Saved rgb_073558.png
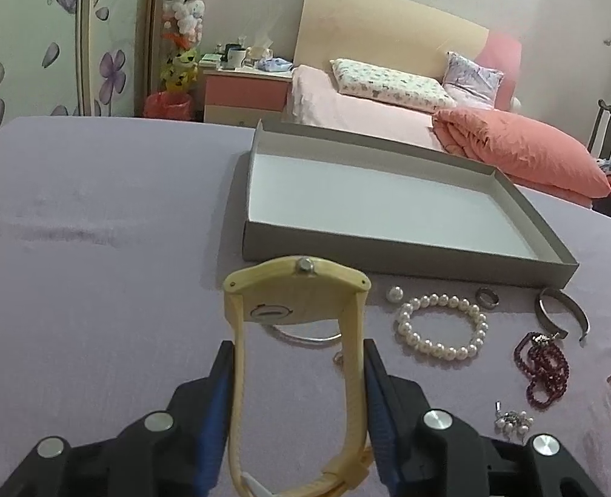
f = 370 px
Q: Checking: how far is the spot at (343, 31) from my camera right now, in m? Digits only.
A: 1.887
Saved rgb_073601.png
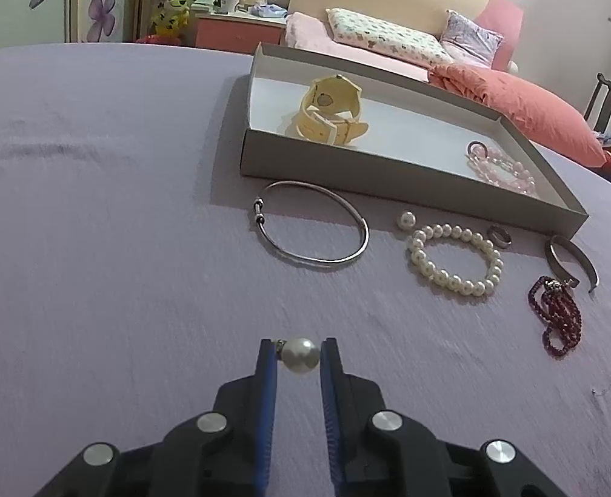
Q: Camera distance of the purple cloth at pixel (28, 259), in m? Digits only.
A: 0.155
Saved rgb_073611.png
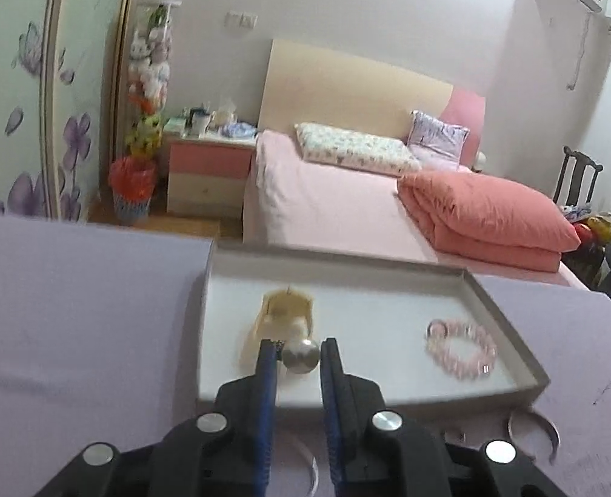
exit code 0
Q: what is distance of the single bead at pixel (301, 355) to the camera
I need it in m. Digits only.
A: 0.126
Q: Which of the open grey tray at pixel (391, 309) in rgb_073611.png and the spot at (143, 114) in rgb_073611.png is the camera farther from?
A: spot at (143, 114) in rgb_073611.png
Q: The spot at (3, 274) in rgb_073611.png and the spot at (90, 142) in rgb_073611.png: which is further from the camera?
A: spot at (90, 142) in rgb_073611.png
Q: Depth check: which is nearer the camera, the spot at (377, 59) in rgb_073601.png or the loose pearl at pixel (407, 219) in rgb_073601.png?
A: loose pearl at pixel (407, 219) in rgb_073601.png
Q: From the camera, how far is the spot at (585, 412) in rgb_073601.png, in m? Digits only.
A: 0.172
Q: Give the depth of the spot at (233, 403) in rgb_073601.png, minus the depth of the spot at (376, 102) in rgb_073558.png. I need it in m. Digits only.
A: -1.637
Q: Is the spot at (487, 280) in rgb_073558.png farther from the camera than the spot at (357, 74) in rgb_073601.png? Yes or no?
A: No.
